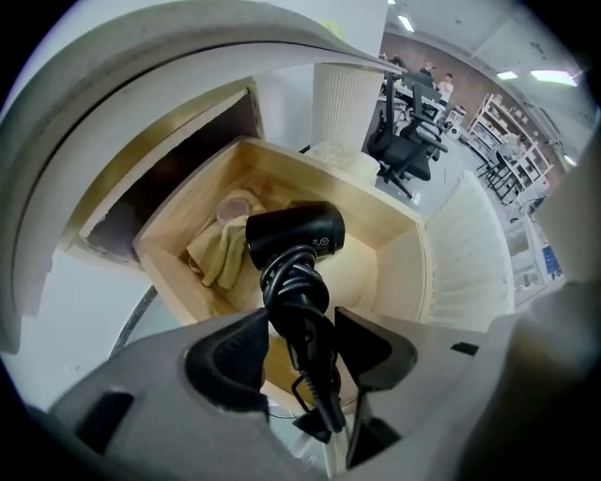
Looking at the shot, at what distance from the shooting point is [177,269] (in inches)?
6.55

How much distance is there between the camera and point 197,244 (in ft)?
0.667

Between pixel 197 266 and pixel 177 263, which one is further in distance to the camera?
pixel 197 266

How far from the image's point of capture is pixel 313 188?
20.4 cm

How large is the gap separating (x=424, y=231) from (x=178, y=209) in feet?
1.091

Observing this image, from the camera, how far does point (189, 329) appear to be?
2.02 inches

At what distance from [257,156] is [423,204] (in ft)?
5.854

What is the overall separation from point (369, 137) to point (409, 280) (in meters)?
1.433

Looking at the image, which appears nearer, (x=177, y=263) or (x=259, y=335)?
(x=259, y=335)

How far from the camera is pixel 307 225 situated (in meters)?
0.162

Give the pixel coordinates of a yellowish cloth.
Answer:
(217,256)

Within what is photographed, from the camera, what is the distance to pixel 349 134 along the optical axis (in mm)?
574

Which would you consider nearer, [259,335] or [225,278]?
[259,335]

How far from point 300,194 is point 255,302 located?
7.35 inches

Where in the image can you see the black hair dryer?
(295,237)

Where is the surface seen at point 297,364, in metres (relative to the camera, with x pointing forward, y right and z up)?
(0.085, -0.002, -0.093)

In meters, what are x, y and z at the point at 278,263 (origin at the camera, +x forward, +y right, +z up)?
(0.105, -0.016, -0.018)

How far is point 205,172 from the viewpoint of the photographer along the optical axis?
174 millimetres

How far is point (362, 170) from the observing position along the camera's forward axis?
18.82 inches
